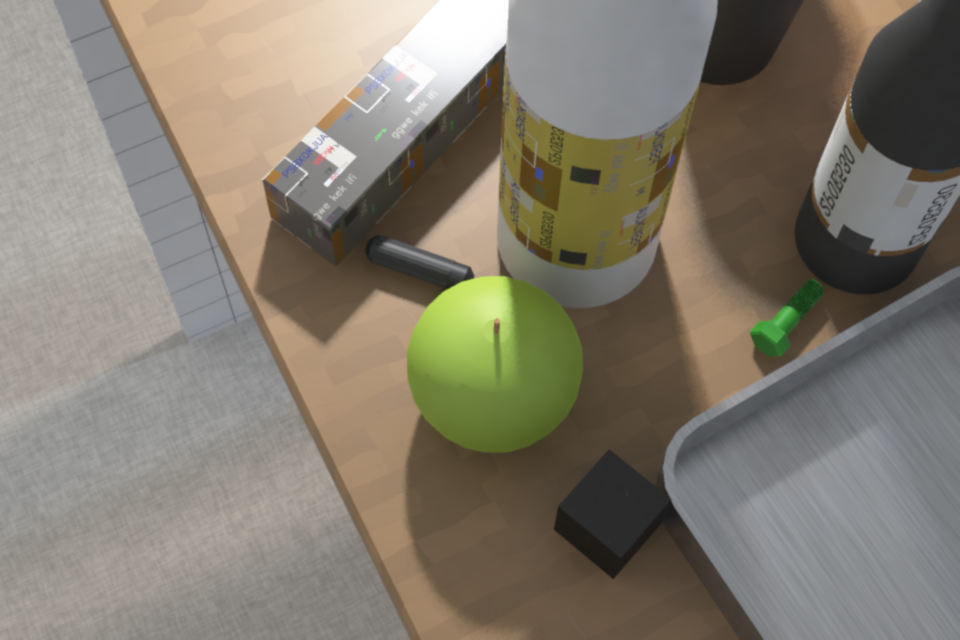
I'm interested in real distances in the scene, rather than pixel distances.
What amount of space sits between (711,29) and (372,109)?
0.678ft

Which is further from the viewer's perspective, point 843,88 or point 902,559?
point 843,88

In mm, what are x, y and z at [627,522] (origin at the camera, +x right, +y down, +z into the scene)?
(61, 84, 638)

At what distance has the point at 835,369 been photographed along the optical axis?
70.0 centimetres

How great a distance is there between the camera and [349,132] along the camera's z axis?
0.708 metres

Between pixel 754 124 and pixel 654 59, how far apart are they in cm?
22.9

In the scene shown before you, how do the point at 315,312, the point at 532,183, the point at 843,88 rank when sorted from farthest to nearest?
the point at 843,88 > the point at 315,312 > the point at 532,183

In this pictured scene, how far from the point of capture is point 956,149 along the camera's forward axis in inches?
23.65

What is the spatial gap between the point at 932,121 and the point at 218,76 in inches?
13.87

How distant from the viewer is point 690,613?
2.153 ft

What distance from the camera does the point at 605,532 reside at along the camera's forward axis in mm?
636

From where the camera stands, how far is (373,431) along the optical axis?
0.688m

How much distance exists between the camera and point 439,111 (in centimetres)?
71.3

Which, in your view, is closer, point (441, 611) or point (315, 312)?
point (441, 611)

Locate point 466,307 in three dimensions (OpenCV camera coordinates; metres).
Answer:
(-0.006, -0.005, 0.640)

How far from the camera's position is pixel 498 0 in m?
0.740

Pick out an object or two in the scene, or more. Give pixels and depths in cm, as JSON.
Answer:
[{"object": "screwdriver", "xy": [417, 262], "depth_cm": 70.8}]

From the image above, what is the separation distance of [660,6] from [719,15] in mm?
185
